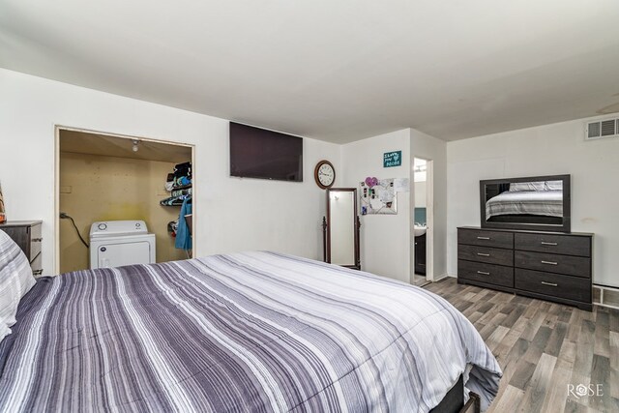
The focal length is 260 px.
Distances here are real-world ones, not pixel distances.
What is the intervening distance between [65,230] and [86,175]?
2.48 ft

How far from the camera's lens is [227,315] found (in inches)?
39.6

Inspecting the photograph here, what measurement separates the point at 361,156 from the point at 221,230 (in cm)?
246

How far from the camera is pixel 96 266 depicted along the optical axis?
2.93m

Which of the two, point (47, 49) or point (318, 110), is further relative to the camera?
point (318, 110)

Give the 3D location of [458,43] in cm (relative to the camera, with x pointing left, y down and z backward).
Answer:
(-98, -108, -170)

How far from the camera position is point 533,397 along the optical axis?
1.62m

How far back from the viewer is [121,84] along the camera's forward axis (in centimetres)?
225

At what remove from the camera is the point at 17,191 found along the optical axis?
6.77 feet

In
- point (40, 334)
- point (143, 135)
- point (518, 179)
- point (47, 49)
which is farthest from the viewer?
point (518, 179)

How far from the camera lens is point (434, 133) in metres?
3.87

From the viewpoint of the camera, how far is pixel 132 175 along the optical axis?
3818 millimetres

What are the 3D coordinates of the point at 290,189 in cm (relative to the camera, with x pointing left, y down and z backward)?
(28, -26, -383)

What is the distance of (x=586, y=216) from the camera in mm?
3201

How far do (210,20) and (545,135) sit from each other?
4.23m

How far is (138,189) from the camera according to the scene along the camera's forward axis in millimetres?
3863

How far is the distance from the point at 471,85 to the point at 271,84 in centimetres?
178

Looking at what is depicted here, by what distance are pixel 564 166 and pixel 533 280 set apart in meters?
1.52

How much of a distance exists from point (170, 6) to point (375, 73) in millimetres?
1453

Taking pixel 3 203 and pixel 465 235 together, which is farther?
pixel 465 235

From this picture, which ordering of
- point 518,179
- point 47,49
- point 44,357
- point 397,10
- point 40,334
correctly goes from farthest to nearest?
point 518,179, point 47,49, point 397,10, point 40,334, point 44,357

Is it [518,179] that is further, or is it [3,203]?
[518,179]

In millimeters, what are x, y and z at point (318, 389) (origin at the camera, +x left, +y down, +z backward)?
(-23, 467, -660)
